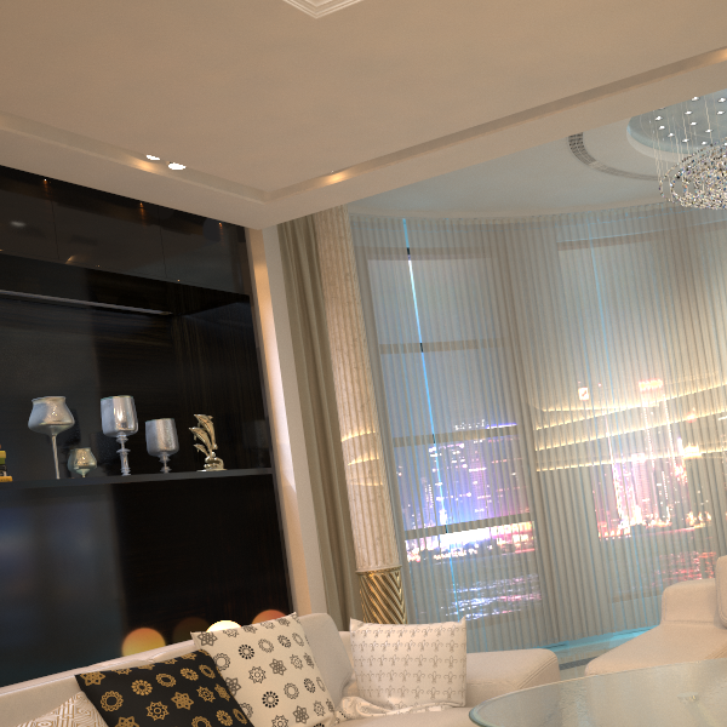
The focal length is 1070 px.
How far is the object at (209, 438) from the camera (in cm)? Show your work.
Edges: (197, 414), (212, 470)
Actual span ≈ 28.9 cm
Span in pixels = √((212 − 197)² + (470 − 414)²) = 58 px
Distance from the camera = focal length × actual span ÷ span in pixels = 1070 × 28.9 ÷ 58 = 533.2 cm
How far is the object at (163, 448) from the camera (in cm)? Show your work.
Edges: (159, 418), (166, 473)
Actual span ≈ 27.5 cm
Span in pixels = √((166 − 159)² + (473 − 418)²) = 55 px
Distance from the camera = focal length × actual span ÷ span in pixels = 1070 × 27.5 ÷ 55 = 535.0 cm
